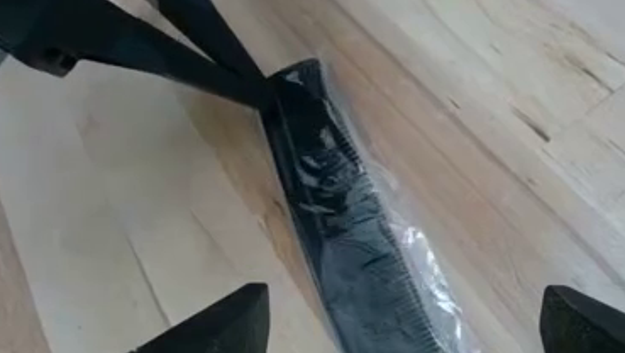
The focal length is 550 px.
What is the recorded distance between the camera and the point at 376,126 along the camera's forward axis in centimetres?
19.8

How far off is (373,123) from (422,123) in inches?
0.71

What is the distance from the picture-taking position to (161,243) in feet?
0.679

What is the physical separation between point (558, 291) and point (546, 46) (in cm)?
12.0

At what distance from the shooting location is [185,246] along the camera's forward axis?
0.202m

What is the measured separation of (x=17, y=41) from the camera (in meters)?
0.171

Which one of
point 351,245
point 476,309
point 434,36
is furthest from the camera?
point 434,36

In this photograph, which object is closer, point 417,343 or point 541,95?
point 417,343

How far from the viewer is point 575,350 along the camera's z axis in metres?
0.087

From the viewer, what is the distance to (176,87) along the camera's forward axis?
24.1 cm

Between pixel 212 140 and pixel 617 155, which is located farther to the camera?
pixel 212 140

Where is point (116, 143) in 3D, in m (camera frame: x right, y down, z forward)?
(-0.082, -0.013, 0.238)

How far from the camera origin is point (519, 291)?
15.6 centimetres

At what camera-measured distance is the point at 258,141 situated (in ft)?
0.700

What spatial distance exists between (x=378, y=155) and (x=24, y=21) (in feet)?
0.381

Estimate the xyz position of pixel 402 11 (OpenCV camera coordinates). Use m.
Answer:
(0.036, -0.065, 0.219)

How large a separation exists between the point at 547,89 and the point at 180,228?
139mm

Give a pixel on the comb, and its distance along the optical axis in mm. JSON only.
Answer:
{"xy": [351, 258], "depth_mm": 176}
